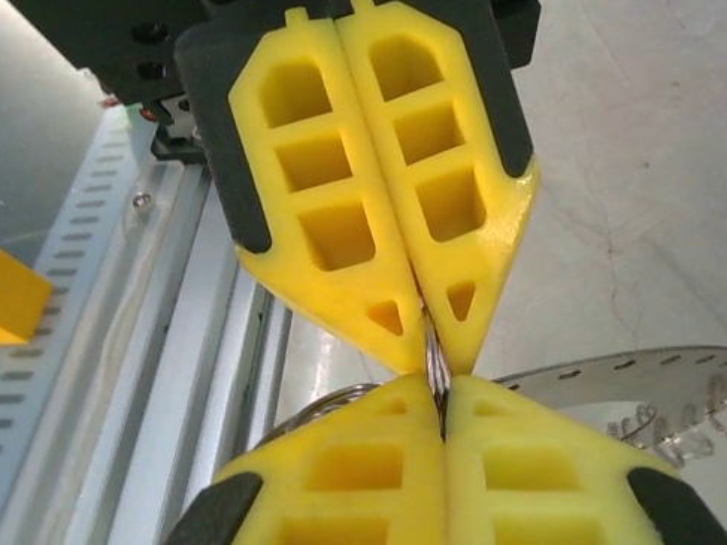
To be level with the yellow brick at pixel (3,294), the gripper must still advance 15.3 centimeters.
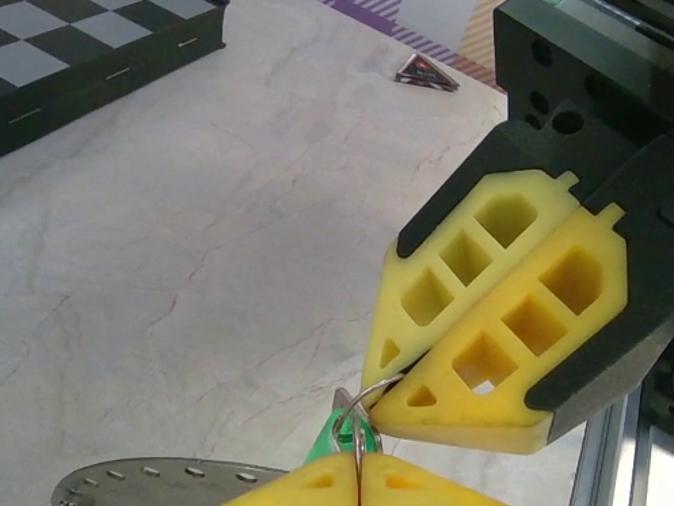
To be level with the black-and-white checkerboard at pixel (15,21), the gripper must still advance 33.4 centimeters.
